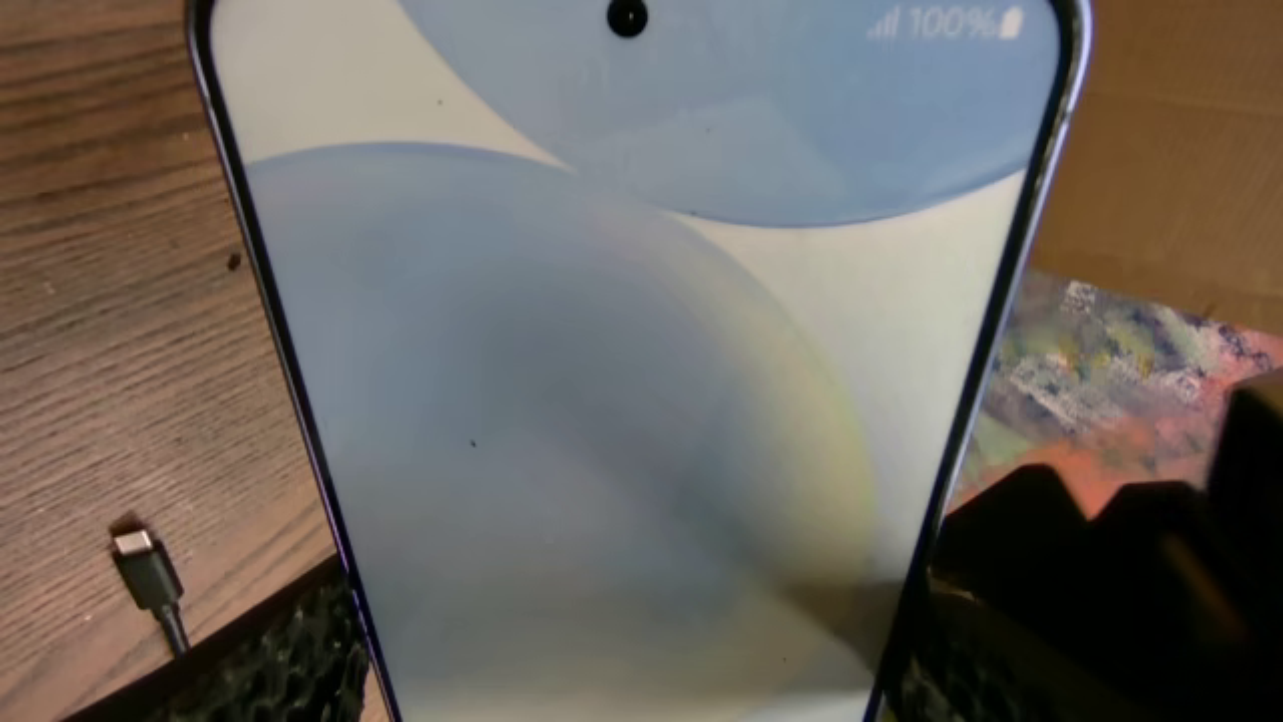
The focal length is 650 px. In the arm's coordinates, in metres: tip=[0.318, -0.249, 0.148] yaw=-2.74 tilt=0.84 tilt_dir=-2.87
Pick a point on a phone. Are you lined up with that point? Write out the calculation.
Phone: at (638, 223)
Going straight down, the gripper lands at: (636, 592)
Error right in the picture ≈ -0.002 m
Error up in the picture ≈ 0.056 m
Picture right, in the arm's axes = (cos(yaw), sin(yaw)) = (cos(-2.74), sin(-2.74)) = (-0.920, -0.391)
Picture up, in the arm's axes = (-sin(yaw), cos(yaw)) = (0.391, -0.920)
Move = error right × picture right + error up × picture up = -0.002 × (-0.920, -0.391) + 0.056 × (0.391, -0.920) = (0.024, -0.051) m
New position = tip + move = (0.318, -0.249) + (0.024, -0.051) = (0.342, -0.300) m
Distance to move = √(0.024² + (-0.051)²) = 0.056 m
Lined up (within 0.02 m)? 0.056 ≥ 0.02, so no
